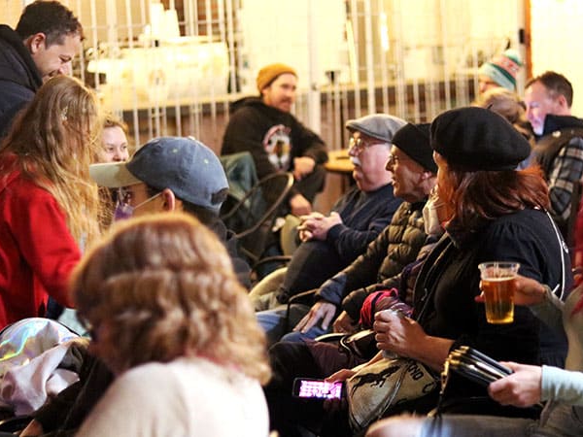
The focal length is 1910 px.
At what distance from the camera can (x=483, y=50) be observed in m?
13.2

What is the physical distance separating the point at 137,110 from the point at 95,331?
8645 mm

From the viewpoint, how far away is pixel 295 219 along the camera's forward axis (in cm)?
1108

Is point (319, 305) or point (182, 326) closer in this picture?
point (182, 326)

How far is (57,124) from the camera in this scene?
6.09 meters

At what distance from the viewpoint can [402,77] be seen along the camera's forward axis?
42.9 ft

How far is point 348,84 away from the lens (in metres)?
13.0

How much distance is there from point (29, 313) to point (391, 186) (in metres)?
2.21

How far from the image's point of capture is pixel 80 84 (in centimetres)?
622

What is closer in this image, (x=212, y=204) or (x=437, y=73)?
(x=212, y=204)

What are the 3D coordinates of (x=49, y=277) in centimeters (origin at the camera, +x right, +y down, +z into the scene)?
(-74, 18, 580)

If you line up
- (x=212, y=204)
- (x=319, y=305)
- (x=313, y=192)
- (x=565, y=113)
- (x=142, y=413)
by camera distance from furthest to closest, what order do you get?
(x=313, y=192), (x=565, y=113), (x=319, y=305), (x=212, y=204), (x=142, y=413)

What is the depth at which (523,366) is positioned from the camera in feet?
14.1

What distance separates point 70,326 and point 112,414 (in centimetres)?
344

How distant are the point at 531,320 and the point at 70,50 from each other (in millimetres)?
3386

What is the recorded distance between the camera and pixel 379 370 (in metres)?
5.37

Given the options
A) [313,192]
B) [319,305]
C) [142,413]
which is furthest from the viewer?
[313,192]

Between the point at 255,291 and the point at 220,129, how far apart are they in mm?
4078

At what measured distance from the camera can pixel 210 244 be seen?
337 centimetres

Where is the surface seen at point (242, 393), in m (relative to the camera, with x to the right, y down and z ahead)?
(-0.09, 0.31, 3.38)

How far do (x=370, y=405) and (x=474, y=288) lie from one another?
0.46 meters

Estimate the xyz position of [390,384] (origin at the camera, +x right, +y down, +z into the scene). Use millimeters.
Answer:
(273, 459, 5284)

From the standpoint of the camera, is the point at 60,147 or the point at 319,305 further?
the point at 319,305
